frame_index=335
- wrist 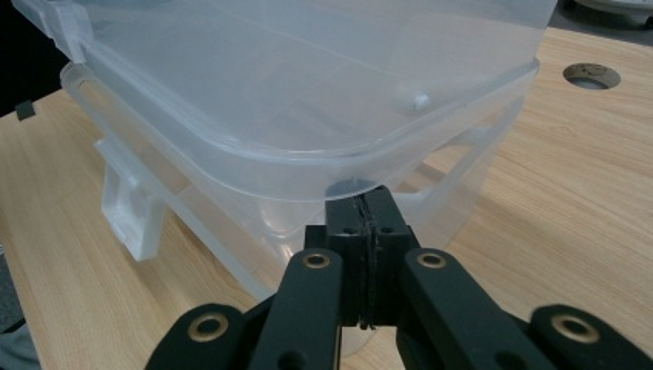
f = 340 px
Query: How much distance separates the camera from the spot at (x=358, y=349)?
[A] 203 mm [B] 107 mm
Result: A
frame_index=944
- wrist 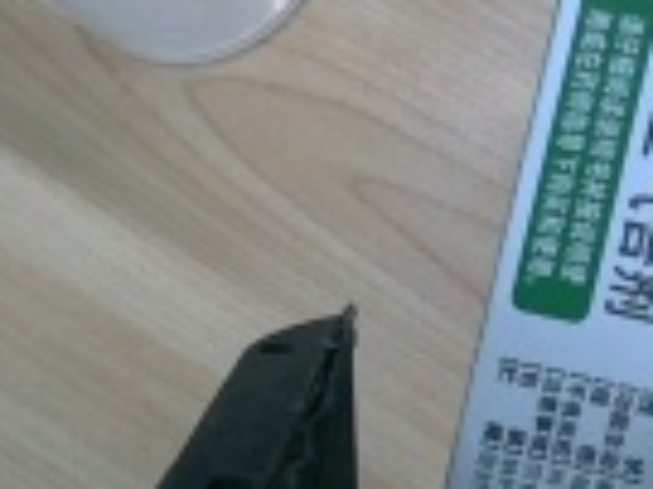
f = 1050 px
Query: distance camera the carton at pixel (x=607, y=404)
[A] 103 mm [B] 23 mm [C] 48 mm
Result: A
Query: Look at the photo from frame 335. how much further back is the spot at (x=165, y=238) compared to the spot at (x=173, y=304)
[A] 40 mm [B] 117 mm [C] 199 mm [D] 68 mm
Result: A
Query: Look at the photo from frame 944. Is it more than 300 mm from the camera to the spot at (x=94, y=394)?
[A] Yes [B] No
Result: B
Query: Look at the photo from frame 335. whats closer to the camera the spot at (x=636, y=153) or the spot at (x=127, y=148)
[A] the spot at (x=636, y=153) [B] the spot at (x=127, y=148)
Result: B
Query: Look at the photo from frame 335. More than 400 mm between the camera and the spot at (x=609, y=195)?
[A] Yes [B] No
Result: B
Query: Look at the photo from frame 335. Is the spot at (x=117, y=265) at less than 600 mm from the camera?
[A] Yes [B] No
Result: A
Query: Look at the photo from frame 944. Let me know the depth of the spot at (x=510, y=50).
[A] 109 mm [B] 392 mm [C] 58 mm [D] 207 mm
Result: D
